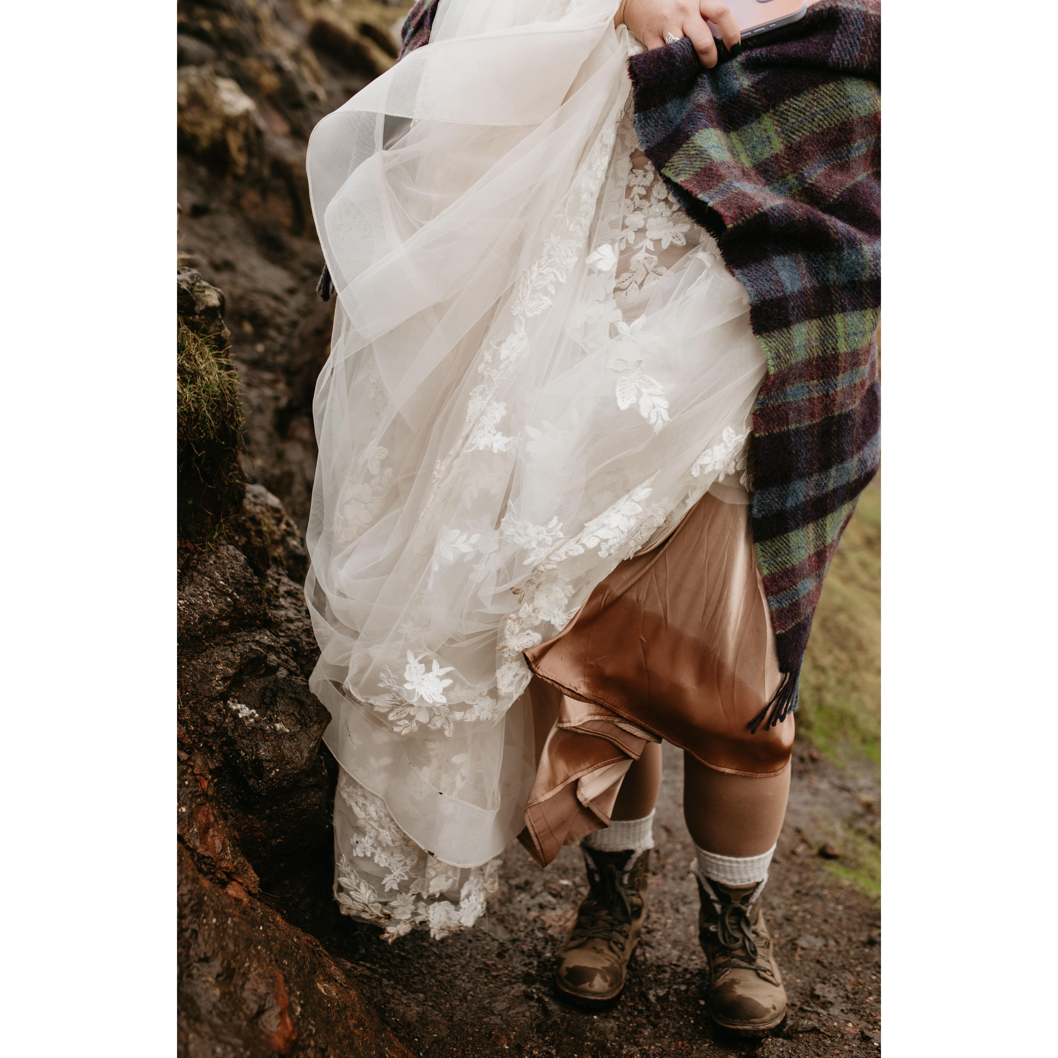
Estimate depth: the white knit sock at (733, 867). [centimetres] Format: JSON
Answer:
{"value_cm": 161.0}
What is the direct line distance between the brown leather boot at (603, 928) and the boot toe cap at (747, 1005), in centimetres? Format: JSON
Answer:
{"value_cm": 23.5}
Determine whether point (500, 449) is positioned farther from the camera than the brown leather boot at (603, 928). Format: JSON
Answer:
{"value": false}
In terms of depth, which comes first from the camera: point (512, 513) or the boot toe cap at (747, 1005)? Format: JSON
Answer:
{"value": "point (512, 513)"}
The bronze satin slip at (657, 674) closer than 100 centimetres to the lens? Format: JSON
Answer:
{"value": false}
